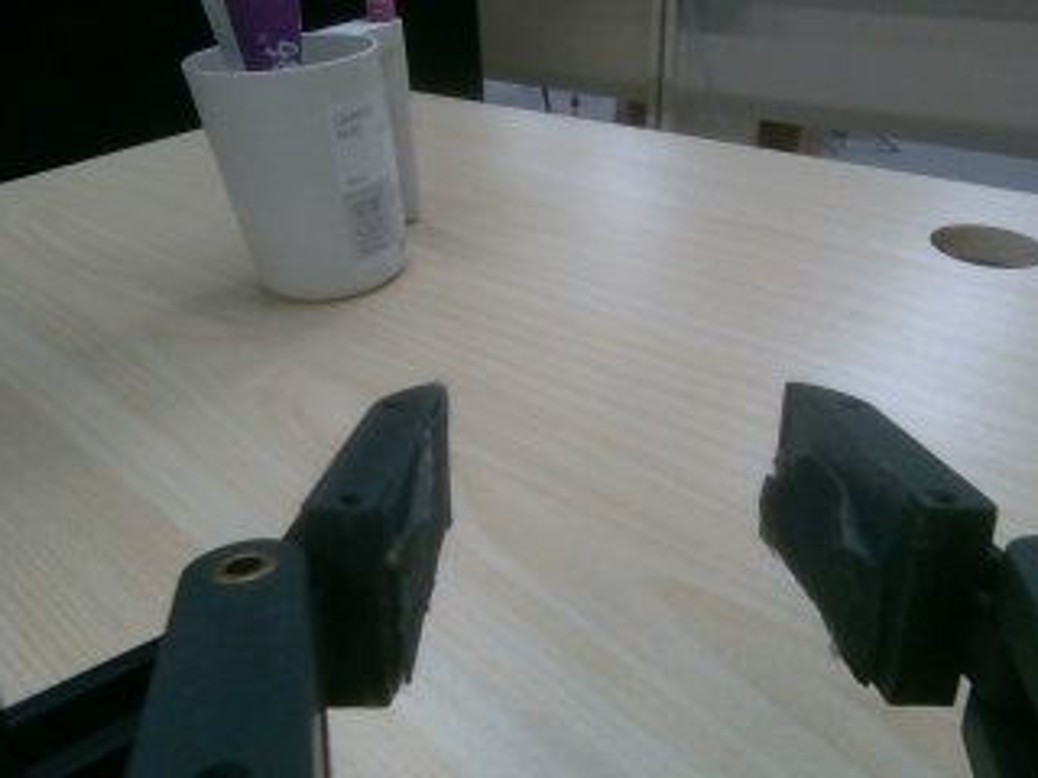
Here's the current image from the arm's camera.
Q1. Is a finger opening of 13 centimetres too small for the white cup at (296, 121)? True or false?
A1. False.

Q2. Considering the location of the purple tube at (267, 40), what displacement along the camera's left/right, up/down and forward/back would the white cup at (296, 121) need to reach it?
A2. Left by 1.7 centimetres, up by 3.8 centimetres, forward by 1.5 centimetres.

